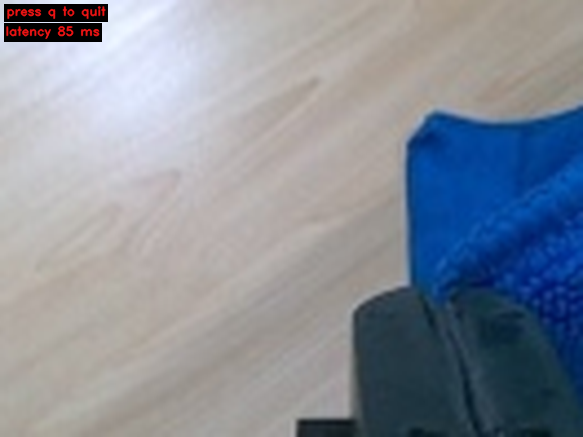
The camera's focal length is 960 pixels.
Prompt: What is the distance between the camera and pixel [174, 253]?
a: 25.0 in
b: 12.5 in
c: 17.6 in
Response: b: 12.5 in

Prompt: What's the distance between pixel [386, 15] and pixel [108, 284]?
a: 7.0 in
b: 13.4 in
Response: a: 7.0 in

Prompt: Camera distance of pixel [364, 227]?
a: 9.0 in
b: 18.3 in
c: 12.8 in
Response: c: 12.8 in

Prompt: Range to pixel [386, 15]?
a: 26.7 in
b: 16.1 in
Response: b: 16.1 in

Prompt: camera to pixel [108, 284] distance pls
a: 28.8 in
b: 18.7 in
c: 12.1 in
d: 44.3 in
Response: c: 12.1 in

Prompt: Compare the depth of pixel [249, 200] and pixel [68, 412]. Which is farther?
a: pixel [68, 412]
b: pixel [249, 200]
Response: b: pixel [249, 200]

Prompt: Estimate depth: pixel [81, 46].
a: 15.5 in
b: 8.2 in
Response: a: 15.5 in

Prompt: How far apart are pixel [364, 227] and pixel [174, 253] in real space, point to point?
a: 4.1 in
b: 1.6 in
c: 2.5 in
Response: c: 2.5 in

